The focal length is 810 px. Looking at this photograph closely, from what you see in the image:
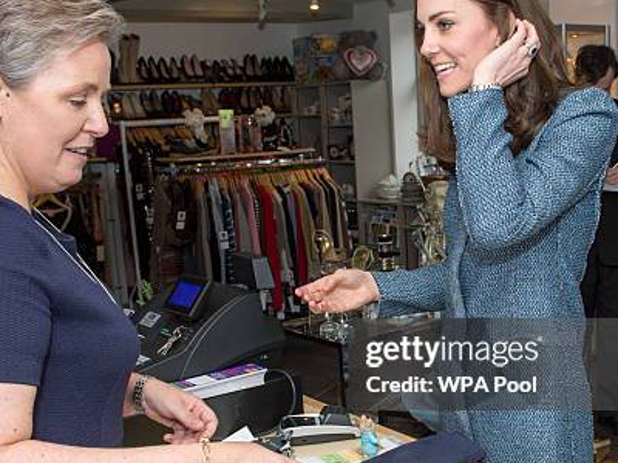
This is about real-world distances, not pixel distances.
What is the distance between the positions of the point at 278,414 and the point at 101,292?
833 mm

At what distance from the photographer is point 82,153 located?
1053 millimetres

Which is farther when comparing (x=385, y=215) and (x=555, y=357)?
(x=385, y=215)

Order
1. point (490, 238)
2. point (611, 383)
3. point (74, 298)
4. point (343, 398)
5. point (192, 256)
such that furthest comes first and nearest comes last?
1. point (192, 256)
2. point (611, 383)
3. point (343, 398)
4. point (490, 238)
5. point (74, 298)

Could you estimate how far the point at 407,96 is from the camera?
8276 mm

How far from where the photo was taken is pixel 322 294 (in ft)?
5.49

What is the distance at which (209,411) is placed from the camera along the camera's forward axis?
136 centimetres

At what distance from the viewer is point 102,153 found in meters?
6.87

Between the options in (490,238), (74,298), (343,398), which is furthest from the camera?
(343,398)

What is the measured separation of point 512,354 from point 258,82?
23.8 ft

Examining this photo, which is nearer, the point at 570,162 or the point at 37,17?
the point at 37,17

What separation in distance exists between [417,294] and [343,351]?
147 cm

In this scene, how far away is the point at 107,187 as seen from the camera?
738cm

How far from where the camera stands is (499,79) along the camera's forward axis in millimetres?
1411

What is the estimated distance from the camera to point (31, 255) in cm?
90

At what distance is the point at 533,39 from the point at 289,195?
507 centimetres

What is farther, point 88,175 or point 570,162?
point 88,175

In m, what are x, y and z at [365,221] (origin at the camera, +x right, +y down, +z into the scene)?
(0.53, -0.09, 7.68)

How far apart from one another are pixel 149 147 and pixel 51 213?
958 mm

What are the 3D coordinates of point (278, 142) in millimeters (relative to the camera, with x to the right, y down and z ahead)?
(-299, -875, 8035)

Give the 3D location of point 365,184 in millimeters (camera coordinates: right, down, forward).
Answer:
(575, -482, 8404)

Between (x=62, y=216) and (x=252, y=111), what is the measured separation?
2.65 m

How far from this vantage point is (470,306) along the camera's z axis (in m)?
1.52
